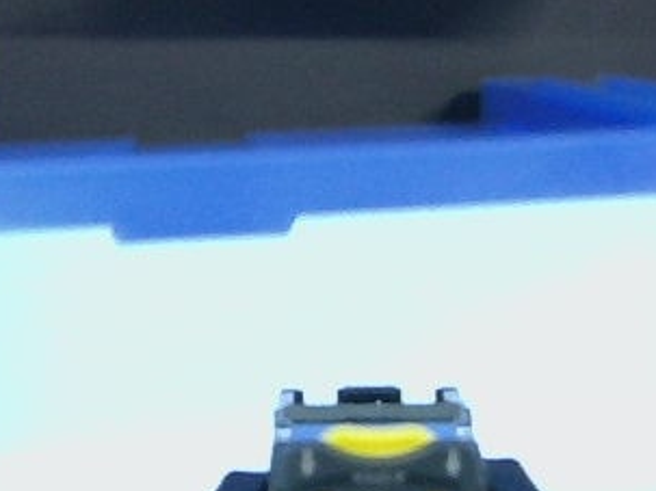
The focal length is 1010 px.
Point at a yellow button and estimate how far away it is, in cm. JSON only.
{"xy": [353, 438], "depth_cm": 14.6}
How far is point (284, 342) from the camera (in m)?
0.287
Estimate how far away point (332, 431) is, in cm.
14.8
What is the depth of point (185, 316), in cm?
28.3
